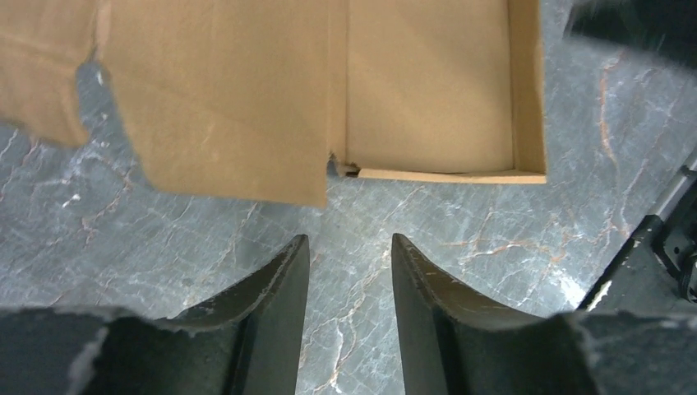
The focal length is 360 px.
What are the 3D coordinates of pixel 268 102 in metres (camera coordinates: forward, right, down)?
(0.160, -0.039, -0.043)

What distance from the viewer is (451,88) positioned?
10.01 inches

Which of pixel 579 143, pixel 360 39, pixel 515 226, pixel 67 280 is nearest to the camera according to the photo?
pixel 67 280

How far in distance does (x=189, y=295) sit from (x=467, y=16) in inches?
10.50

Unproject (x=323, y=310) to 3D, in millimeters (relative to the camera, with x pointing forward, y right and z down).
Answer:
(219, -19, 69)

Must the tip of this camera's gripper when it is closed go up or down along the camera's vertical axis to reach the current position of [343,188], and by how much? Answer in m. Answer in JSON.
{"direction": "up", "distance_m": 0.025}

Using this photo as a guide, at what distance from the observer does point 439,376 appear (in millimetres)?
64

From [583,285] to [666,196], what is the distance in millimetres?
121

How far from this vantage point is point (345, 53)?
0.768ft

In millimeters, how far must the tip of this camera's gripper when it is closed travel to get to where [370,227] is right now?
83

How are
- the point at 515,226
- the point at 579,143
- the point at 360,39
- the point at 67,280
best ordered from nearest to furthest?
the point at 67,280, the point at 360,39, the point at 515,226, the point at 579,143

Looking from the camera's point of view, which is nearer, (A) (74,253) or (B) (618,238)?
(A) (74,253)

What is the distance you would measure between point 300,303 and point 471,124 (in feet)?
0.644

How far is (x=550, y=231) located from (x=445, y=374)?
9.80 inches

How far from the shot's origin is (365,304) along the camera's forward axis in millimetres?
227

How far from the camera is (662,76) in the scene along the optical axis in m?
0.315

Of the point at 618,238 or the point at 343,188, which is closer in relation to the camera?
the point at 343,188

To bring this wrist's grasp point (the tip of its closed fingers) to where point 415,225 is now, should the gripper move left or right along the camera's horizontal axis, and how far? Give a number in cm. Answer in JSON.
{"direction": "right", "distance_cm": 4.3}

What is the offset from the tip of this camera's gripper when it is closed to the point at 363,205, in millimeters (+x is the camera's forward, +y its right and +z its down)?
(81, 8, -14)

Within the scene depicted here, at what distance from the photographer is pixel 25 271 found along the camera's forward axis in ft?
0.588

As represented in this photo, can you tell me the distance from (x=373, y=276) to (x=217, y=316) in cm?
16.6

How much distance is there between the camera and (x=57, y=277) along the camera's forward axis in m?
0.183

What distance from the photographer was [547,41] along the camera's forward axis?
11.10 inches

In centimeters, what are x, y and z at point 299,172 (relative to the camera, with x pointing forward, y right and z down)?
(22.1, -3.4, -1.6)

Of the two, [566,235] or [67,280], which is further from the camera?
[566,235]

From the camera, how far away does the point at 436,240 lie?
24.3cm

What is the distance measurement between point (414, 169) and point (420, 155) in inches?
0.53
